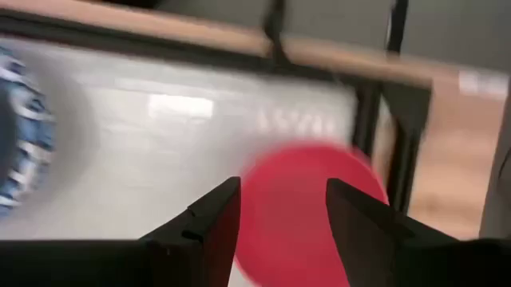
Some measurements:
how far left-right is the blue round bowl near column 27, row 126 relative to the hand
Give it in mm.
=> Left by 210 millimetres.
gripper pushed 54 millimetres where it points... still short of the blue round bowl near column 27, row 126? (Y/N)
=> Y.
